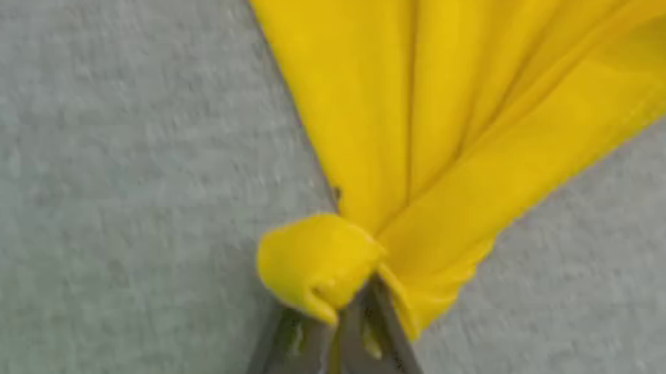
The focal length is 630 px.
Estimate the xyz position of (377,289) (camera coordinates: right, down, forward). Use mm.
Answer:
(7, 15, 94)

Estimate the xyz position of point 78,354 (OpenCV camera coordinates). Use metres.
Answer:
(-0.038, 0.025, 0.090)

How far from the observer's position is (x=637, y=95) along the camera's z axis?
0.11 metres

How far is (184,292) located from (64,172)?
0.03 m

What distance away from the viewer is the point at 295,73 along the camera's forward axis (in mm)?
106

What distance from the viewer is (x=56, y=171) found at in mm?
95

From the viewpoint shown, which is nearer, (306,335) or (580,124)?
(306,335)

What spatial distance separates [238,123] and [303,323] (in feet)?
0.12

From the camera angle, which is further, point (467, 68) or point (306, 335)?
point (467, 68)

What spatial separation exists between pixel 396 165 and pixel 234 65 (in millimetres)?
32

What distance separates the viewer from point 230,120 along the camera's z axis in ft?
0.34

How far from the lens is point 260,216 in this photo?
3.93 inches

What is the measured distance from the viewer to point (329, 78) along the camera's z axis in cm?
10.8

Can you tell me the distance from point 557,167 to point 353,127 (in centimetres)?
3.4

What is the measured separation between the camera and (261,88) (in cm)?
10.5

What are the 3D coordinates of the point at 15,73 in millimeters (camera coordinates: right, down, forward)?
(-50, -18, 98)

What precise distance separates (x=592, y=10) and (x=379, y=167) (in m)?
0.05

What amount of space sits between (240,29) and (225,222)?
33mm

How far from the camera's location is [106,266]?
94mm

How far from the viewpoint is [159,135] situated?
100 millimetres

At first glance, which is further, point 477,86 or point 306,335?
point 477,86
